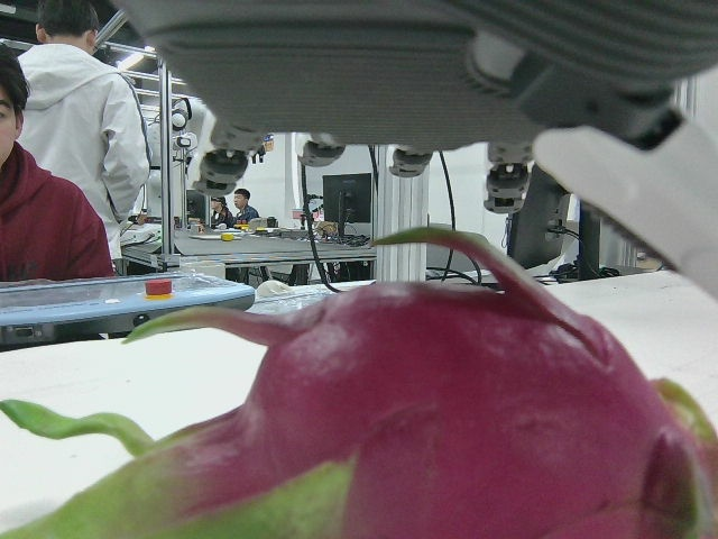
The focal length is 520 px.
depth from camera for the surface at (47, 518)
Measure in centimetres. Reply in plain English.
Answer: The surface at (47, 518) lies at roughly 14.1 cm from the camera.
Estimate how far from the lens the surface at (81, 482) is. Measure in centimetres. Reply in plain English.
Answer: From the viewpoint of this photo, the surface at (81, 482) is 22.8 cm away.
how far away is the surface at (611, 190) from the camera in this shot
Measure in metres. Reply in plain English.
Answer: The z-distance from the camera to the surface at (611, 190) is 0.087 m.
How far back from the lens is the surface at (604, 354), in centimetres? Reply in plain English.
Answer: From where the picture was taken, the surface at (604, 354) is about 12.5 cm away.
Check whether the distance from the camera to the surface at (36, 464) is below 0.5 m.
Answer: yes
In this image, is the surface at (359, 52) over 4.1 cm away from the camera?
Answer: yes
